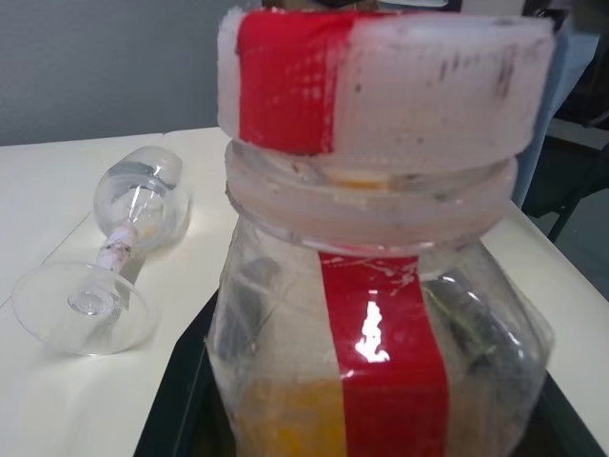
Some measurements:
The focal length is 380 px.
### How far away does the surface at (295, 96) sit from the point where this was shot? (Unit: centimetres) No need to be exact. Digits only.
7

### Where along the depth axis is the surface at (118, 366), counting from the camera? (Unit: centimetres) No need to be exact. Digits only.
22

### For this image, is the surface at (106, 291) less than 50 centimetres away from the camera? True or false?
True

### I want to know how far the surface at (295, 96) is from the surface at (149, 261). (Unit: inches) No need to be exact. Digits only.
10

